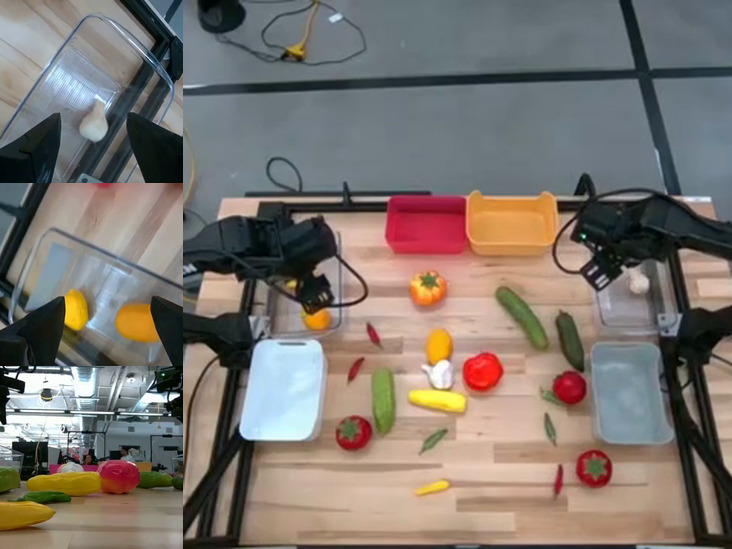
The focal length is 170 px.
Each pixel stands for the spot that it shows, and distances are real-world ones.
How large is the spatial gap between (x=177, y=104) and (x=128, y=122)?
0.320 meters

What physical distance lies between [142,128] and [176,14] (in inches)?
67.70

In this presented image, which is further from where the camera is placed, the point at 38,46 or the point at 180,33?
the point at 180,33

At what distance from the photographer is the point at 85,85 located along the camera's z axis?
10.93 inches

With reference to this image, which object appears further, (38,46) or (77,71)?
(77,71)

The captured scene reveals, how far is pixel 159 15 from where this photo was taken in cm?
31.4

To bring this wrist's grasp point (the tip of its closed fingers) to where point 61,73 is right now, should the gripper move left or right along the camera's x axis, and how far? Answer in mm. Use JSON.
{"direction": "left", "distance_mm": 50}

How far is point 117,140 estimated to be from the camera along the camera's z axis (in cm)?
31.4

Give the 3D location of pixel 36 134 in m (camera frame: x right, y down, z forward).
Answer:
(-0.024, 0.019, 0.071)

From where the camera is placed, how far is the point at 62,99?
262 millimetres

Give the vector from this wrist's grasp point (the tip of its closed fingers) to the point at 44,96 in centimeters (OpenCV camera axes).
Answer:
(-7.5, -1.1, 13.9)

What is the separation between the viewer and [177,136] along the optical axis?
0.244 feet

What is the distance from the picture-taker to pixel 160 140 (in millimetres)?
71

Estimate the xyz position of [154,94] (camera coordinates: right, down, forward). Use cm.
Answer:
(12.4, 0.6, 33.5)

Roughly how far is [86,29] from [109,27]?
42mm

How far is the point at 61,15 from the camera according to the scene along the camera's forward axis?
250mm

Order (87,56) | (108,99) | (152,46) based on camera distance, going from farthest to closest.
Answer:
(152,46), (108,99), (87,56)

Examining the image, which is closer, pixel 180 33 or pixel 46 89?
pixel 46 89

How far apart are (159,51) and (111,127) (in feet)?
0.558

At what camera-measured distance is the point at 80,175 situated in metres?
0.269

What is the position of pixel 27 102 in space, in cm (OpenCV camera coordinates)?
(-9.6, 1.7, 23.9)

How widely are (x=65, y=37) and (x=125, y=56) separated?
116 mm

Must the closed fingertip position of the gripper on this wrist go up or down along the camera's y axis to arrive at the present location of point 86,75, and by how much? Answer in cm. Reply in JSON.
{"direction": "up", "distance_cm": 4.6}

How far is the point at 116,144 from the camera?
1.038ft

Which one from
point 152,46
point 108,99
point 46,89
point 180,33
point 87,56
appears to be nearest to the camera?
point 46,89

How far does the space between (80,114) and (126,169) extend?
0.491 feet

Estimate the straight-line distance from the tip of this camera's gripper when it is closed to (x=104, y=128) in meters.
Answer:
0.171
